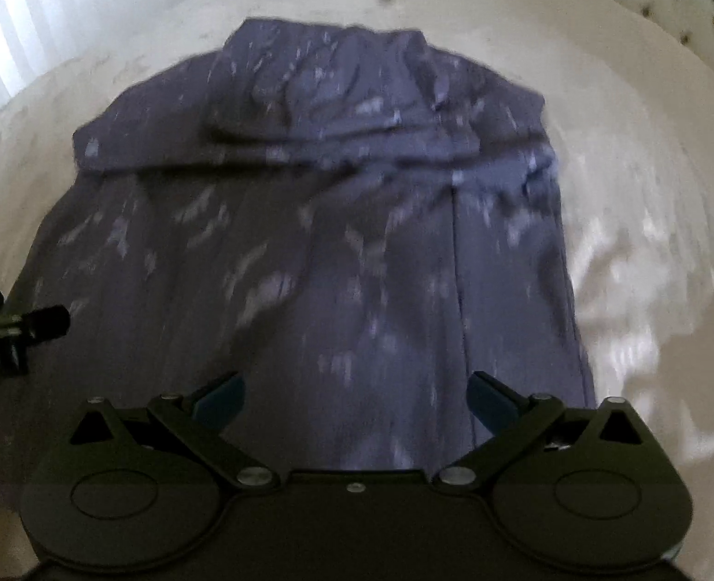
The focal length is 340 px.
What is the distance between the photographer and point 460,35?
1.182 ft

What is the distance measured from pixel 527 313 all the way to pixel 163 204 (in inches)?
9.27

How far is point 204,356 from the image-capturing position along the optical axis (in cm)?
14.9

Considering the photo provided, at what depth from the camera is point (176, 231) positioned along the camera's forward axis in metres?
0.189

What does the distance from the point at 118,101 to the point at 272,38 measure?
189 mm

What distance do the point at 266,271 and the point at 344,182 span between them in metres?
0.078

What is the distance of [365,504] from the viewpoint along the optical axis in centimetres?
5.0

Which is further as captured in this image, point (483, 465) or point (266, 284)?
point (266, 284)

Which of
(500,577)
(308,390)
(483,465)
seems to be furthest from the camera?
(308,390)

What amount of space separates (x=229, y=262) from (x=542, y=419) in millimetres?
162

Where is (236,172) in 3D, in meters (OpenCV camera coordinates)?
(-0.083, -0.082, 0.219)

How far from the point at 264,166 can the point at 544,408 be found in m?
0.217

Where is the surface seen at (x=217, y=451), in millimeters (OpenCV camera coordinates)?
(-30, 34, 64)

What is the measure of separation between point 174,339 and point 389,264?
11.5cm

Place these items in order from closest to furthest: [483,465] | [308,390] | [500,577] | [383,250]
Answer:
[500,577] → [483,465] → [308,390] → [383,250]

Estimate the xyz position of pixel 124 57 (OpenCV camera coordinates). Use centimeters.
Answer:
(-37.7, -38.5, 36.9)

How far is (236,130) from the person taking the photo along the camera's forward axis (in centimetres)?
23.9

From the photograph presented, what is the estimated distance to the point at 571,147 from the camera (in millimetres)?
254

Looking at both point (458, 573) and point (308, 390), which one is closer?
point (458, 573)

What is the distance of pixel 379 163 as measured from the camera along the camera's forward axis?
0.714 feet

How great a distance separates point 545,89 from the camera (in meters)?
0.301

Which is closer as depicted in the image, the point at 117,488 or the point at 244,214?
the point at 117,488

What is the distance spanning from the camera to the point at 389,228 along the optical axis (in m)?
0.188
